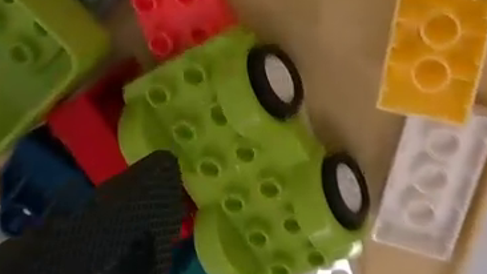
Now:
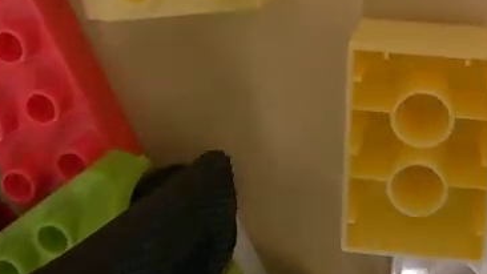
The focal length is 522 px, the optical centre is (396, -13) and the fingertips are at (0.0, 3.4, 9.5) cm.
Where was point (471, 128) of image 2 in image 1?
[470, 40]
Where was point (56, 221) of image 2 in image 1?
[196, 66]
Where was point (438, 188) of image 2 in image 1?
[444, 76]
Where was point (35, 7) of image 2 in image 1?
out of view
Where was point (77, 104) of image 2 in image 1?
out of view
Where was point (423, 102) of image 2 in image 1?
[443, 20]
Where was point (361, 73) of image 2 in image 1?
out of view
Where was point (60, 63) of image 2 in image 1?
out of view
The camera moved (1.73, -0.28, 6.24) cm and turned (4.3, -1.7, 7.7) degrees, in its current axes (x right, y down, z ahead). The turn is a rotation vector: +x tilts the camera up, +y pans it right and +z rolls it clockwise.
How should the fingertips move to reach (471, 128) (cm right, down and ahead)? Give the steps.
Match in image 1: (470, 40)
Lens distortion: small
Without the rotation = (470, 40) rotated by (-4.3, 1.7, -7.7) degrees = (496, 69)
Disparity in y = 69 - 128 = -59 px
Pixels from centre = 69 - (-13) = 82 px
Depth = (focal length * move down - pixels from centre * move ahead) / disparity = (522 * (-0.28) - 82 * 6.24) / (-59) = (-146.16 - 511.68) / (-59) = -657.84 / (-59) = 11.1 cm
Right of the camera = (x - centre x) * depth / focal length = (471 - 396) * 11.1 / 522 = 1.6 cm
Down from the camera = (y - centre y) * depth / focal length = (128 - (-13)) * 11.1 / 522 = 3.0 cm
From the fingertips = (right, down, depth) - fingertips = (1.6, 3.0, 11.1) - (0.0, 3.4, 9.5) = (1.6, -0.4, 1.6) cm
Between the fingers? no
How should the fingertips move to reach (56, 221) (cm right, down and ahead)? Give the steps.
Match in image 1: (196, 66)
Lens distortion: small
Without the rotation = (196, 66) rotated by (-4.3, 1.7, -7.7) degrees = (225, 131)
Disparity in x = 225 - 56 = 169 px
Pixels from centre = 225 - 396 = -171 px
Depth = (focal length * move right - pixels from centre * move ahead) / disparity = (522 * 1.73 - (-171) * 6.24) / 169 = (903.06 - (-1067.04)) / 169 = 1970.1 / 169 = 11.7 cm
Right of the camera = (x - centre x) * depth / focal length = (56 - 396) * 11.7 / 522 = -7.6 cm
Down from the camera = (y - centre y) * depth / focal length = (221 - (-13)) * 11.7 / 522 = 5.2 cm
From the fingertips = (right, down, depth) - fingertips = (-7.6, 5.2, 11.7) - (0.0, 3.4, 9.5) = (-7.6, 1.8, 2.2) cm
Between the fingers? no
